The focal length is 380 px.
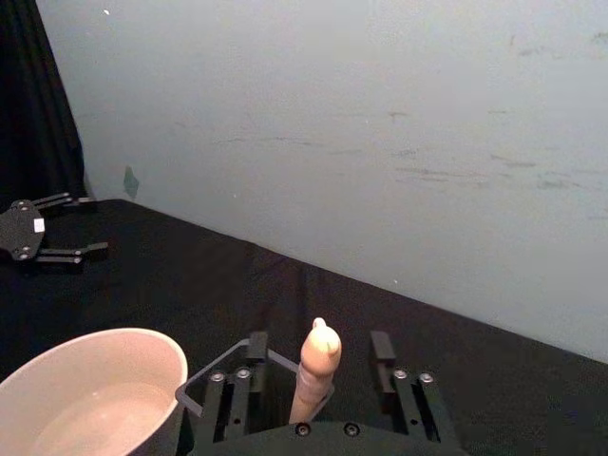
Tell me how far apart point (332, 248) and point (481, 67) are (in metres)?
0.28

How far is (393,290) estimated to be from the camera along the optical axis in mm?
487

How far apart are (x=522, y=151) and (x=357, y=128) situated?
17.6cm

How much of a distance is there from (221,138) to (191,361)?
0.35 metres

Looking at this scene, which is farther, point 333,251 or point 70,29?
point 70,29

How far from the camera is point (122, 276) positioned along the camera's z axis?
53.7 cm

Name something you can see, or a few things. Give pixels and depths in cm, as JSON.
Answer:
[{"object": "handle", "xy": [318, 365], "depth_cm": 16.9}, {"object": "cup", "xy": [90, 389], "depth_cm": 30.1}]

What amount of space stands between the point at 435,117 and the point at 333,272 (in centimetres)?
25.4

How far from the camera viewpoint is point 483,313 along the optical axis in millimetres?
422

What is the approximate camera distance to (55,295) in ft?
1.63

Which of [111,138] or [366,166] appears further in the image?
[111,138]

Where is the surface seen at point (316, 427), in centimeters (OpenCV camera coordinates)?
(0.4, 5.4, 10.0)

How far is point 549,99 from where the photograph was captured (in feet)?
1.05

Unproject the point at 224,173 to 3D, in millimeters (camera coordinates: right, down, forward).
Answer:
(-126, -90, 613)

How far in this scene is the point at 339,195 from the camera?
48.8 cm

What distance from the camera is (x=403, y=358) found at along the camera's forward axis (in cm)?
36.7

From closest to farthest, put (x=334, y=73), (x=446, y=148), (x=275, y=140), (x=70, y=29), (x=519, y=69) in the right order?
(x=519, y=69) < (x=446, y=148) < (x=334, y=73) < (x=275, y=140) < (x=70, y=29)

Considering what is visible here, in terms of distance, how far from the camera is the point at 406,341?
0.39 metres
